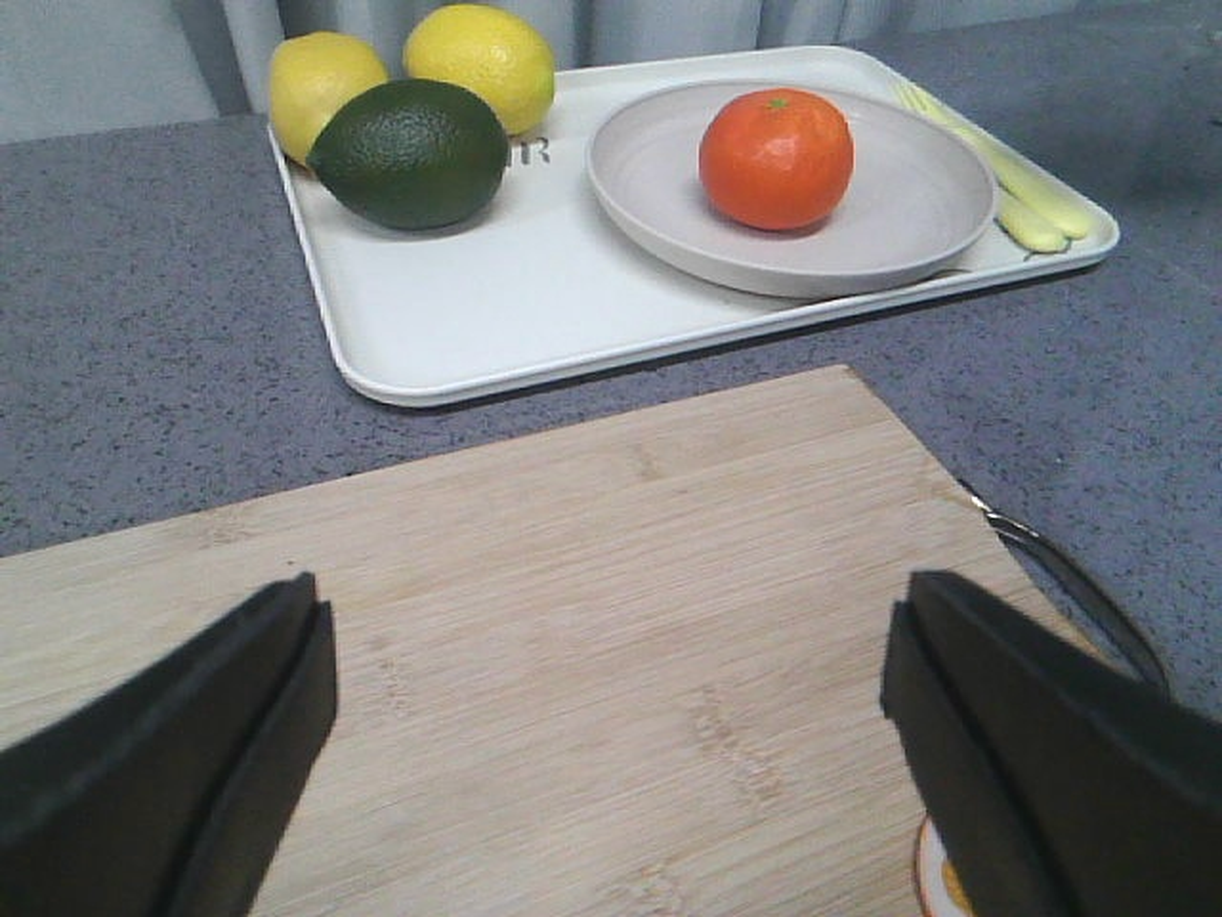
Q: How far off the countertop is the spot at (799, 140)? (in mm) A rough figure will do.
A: 56 mm
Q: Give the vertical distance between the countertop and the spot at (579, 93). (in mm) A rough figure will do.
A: 0 mm
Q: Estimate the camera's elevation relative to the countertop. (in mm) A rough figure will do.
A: 237 mm
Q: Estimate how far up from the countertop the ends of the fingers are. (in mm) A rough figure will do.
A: 135 mm
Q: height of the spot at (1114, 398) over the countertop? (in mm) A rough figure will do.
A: 0 mm
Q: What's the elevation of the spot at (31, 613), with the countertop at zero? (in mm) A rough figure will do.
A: 16 mm
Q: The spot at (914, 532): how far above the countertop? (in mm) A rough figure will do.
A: 15 mm
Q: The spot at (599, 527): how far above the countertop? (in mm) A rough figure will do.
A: 15 mm
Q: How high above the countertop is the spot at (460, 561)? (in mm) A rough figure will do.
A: 15 mm
